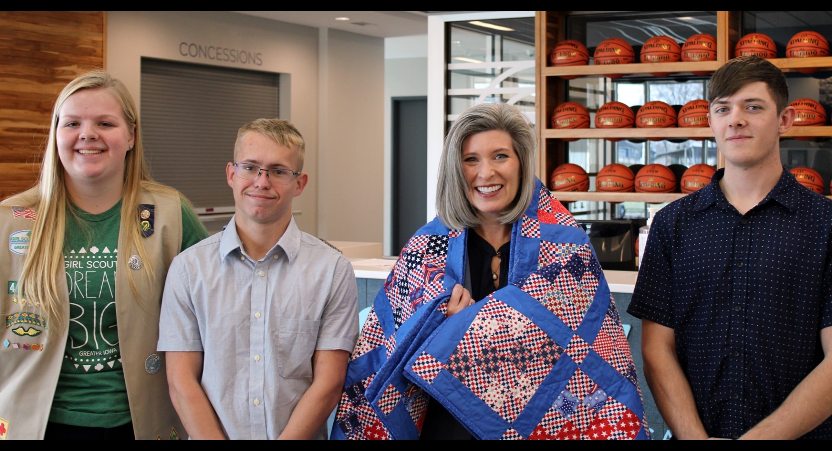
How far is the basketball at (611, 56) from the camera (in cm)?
529.3
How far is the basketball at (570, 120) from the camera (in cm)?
538.3
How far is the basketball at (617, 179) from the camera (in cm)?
528.5
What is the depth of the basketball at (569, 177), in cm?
541.0
